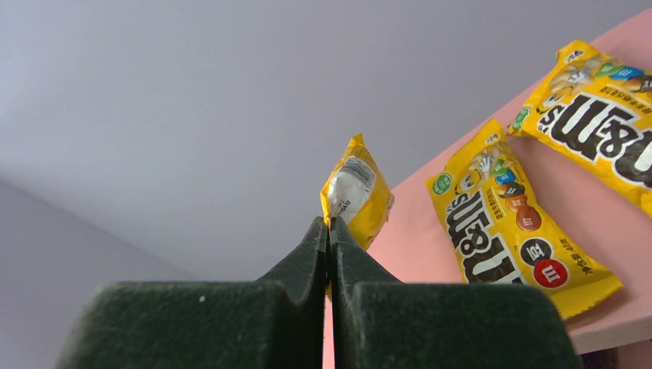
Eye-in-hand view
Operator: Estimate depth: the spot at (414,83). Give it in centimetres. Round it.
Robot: About 41 cm.
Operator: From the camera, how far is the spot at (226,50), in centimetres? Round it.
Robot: About 41 cm.
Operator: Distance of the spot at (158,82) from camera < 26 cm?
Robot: No.
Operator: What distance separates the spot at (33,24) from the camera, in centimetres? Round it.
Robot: About 41 cm.
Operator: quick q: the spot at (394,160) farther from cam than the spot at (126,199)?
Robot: No.
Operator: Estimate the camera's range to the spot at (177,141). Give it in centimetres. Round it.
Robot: About 51 cm.
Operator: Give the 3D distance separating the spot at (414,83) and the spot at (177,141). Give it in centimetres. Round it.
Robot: About 36 cm.
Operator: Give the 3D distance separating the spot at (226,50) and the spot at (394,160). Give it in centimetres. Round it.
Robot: About 27 cm.
